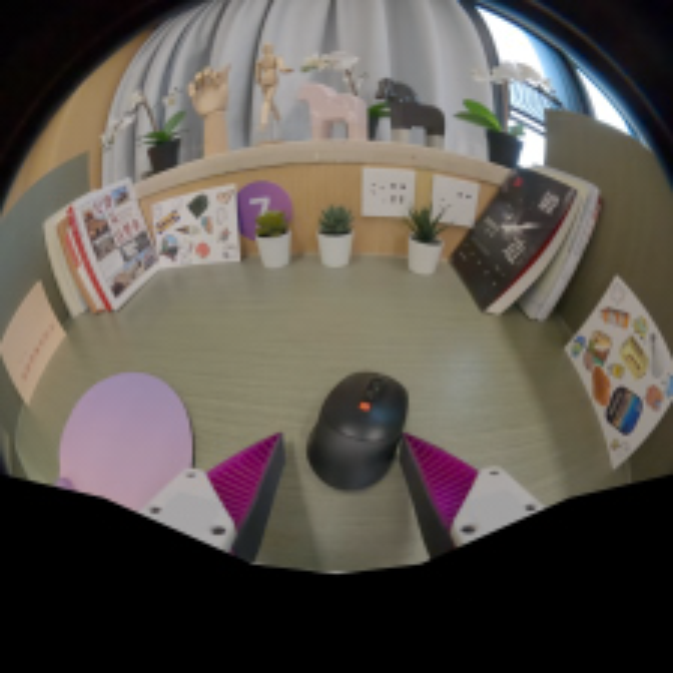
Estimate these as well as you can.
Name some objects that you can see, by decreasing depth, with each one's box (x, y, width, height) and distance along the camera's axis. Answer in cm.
purple round disc: [237, 180, 54, 60], 40.6 cm
small potted succulent: [255, 210, 36, 57], 40.2 cm
small potted succulent: [318, 204, 37, 63], 39.2 cm
small potted succulent: [406, 207, 42, 69], 37.8 cm
black hardcover book: [451, 168, 126, 147], 28.3 cm

